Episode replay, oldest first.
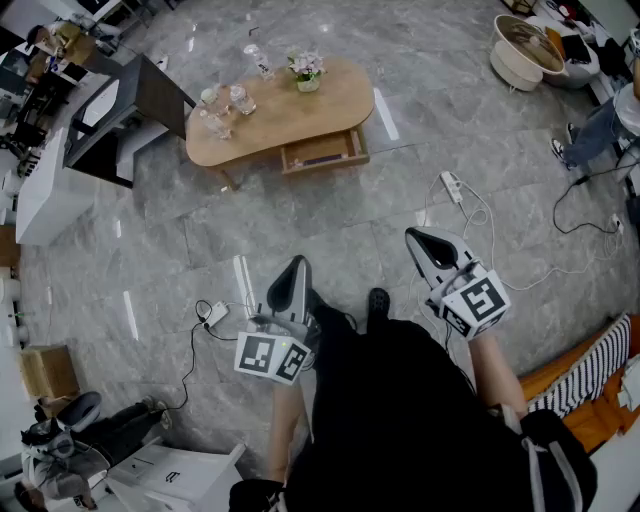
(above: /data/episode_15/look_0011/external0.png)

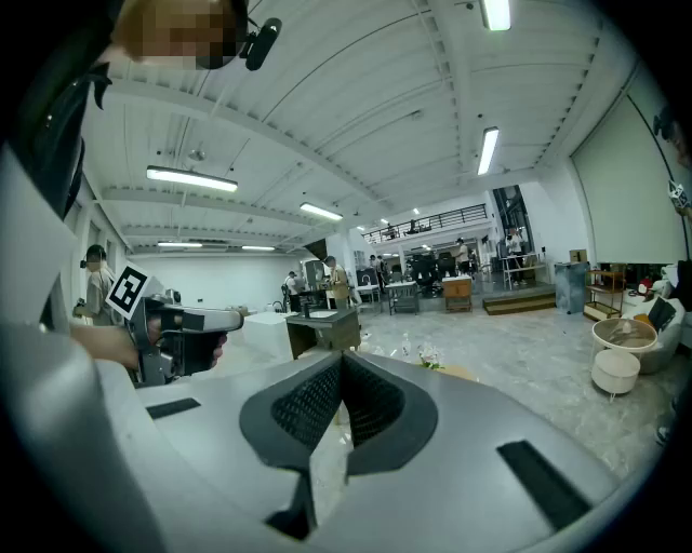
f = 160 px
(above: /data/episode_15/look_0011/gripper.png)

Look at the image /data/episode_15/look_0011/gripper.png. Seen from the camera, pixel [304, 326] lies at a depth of 2.1 m.
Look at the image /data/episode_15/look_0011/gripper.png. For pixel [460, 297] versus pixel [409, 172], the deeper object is pixel [460, 297].
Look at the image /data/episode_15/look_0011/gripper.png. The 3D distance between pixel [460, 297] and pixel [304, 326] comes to 3.1 m.
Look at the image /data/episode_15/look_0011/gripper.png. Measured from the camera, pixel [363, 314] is 4.5 m away.
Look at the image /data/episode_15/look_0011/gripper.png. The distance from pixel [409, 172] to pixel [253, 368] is 4.2 m.
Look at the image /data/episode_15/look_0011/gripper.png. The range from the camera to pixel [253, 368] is 2.0 m.
